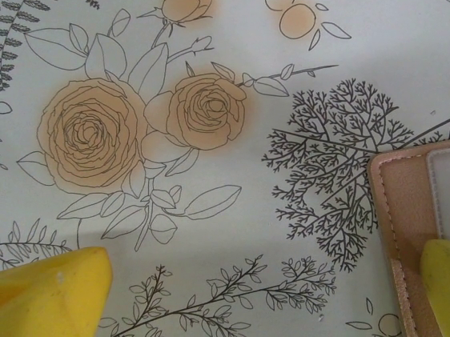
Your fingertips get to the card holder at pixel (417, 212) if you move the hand 4.8 cm right, 1.1 cm up and 0.9 cm forward.
